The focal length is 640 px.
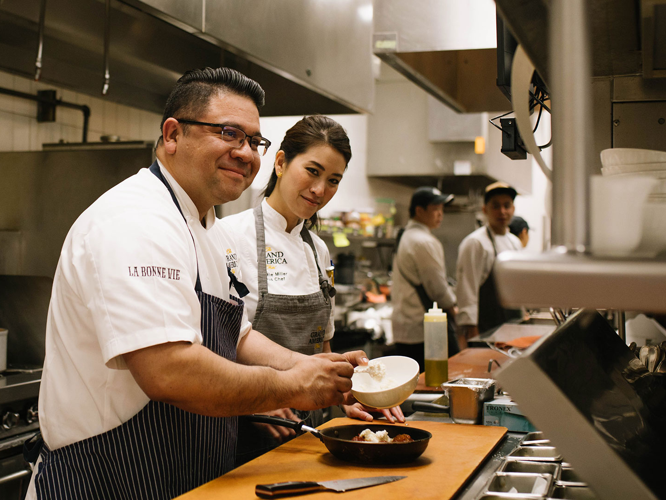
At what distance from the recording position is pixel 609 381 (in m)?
1.12

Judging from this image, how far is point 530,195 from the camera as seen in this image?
997 cm

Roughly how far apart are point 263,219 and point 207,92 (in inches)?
29.7

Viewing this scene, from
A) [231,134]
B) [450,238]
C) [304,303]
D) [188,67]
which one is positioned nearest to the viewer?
[231,134]

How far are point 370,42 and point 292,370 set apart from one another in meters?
2.48

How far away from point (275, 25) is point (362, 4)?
92 cm

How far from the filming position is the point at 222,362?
1.30 meters

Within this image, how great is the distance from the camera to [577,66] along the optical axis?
68cm

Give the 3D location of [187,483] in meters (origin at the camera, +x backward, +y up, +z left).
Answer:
(-1.43, -0.52, 0.33)

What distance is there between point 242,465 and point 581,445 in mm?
816

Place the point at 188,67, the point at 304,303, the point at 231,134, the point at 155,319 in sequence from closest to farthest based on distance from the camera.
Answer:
1. the point at 155,319
2. the point at 231,134
3. the point at 304,303
4. the point at 188,67

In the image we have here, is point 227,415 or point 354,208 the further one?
point 354,208

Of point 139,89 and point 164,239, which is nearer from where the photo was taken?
point 164,239

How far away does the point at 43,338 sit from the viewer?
260cm

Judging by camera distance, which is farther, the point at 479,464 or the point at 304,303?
the point at 304,303

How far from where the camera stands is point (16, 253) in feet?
8.70

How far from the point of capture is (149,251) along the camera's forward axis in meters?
1.28

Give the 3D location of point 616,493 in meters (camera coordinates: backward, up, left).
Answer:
(-0.81, -0.31, -0.36)

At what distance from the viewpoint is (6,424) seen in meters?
2.14

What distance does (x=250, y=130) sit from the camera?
1.62 meters

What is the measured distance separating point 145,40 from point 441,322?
1598 millimetres

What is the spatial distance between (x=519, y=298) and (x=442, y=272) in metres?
3.82

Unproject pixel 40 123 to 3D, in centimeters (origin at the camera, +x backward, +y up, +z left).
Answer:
(-305, 60, 139)
